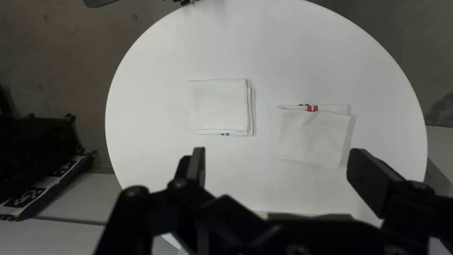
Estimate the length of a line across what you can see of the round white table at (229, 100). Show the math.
Physical size ~ 83.9 cm
Endpoints: (109, 88), (424, 121)
Size in the image = sqrt((424 - 109)**2 + (121 - 88)**2) = 317 px
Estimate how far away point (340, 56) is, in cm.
58.4
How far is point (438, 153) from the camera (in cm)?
102.0
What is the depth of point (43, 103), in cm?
199.1
